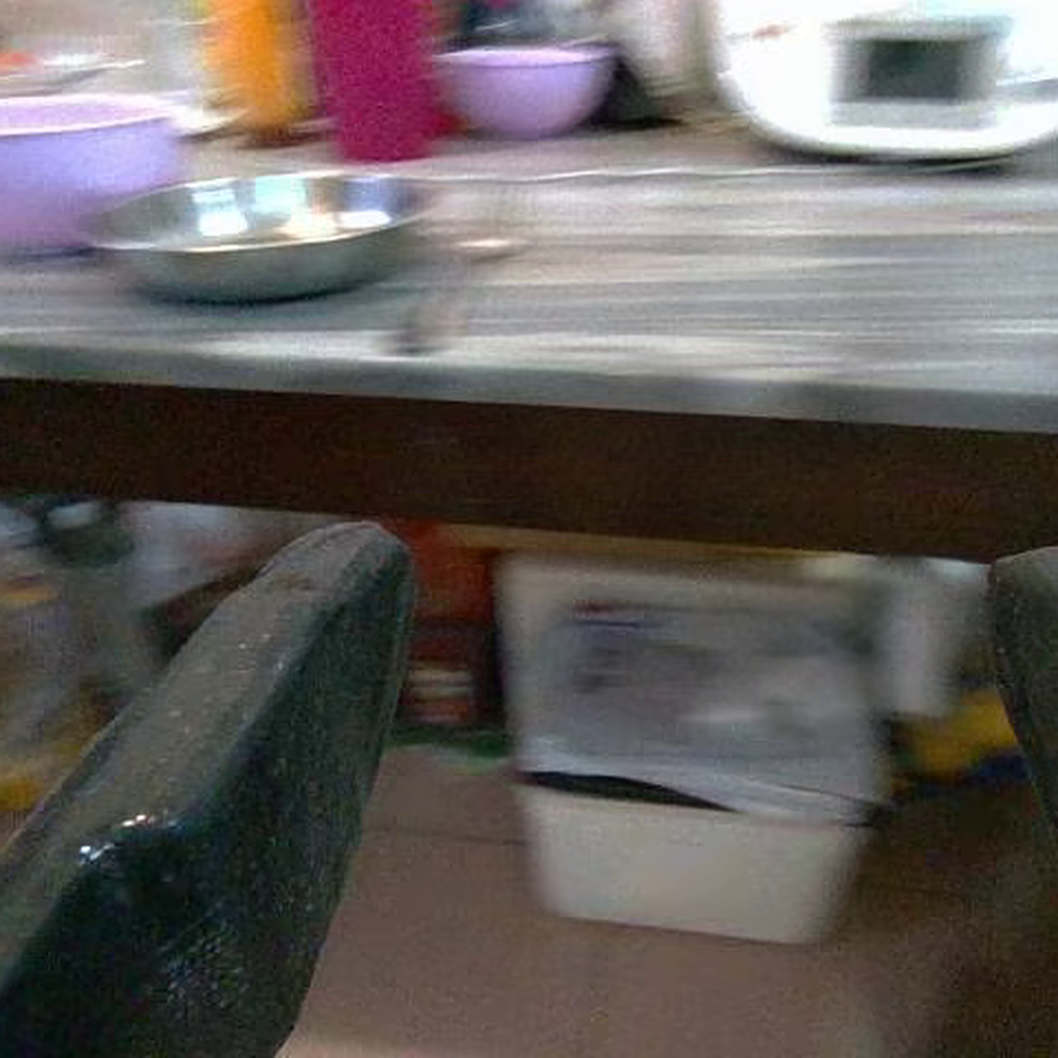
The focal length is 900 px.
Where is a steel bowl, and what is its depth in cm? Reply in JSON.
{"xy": [278, 219], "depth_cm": 46.1}
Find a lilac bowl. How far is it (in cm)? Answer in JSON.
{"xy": [523, 93], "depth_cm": 74.5}
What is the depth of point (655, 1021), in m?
0.836
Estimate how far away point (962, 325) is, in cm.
36.3
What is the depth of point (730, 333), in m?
0.358
